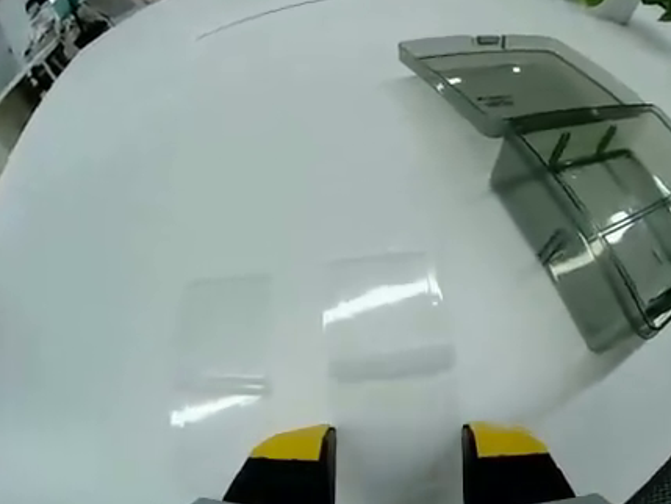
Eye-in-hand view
The actual distance between the point at [479, 370] and the point at [144, 459] is close to 6.7 inches.
From the lens, the point at [598, 149] is about 6.5 inches away.
Straight-line distance, the point at [373, 357] to the point at [598, 149]: 7.9 inches.
